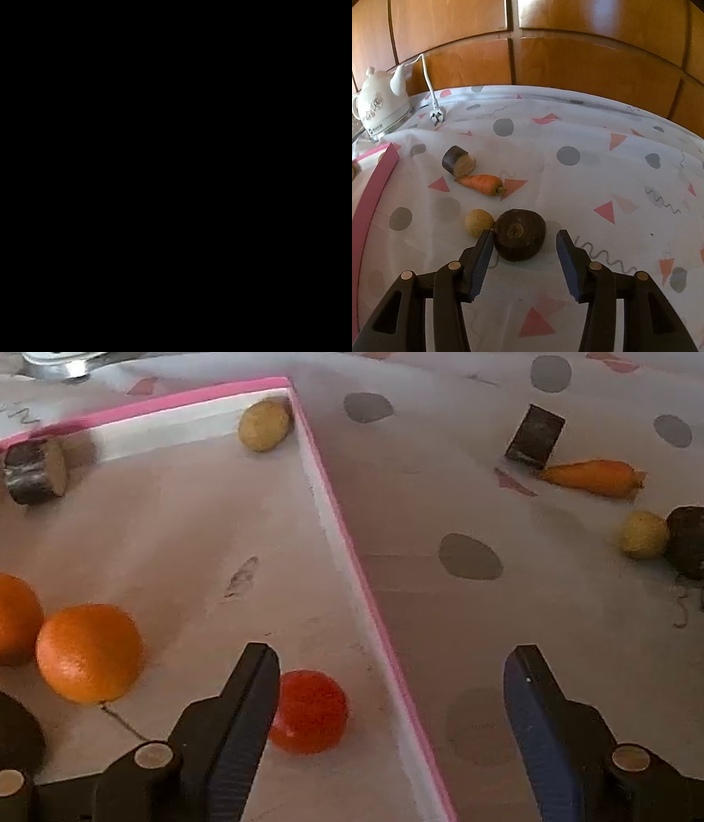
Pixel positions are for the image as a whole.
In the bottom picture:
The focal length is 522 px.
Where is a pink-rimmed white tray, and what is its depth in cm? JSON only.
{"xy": [352, 573], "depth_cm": 19.5}
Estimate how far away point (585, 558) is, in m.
0.240
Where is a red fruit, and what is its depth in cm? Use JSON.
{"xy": [310, 711], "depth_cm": 15.4}
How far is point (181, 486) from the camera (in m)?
0.252
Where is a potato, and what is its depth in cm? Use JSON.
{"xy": [265, 424], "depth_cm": 26.4}
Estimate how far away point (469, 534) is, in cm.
24.2
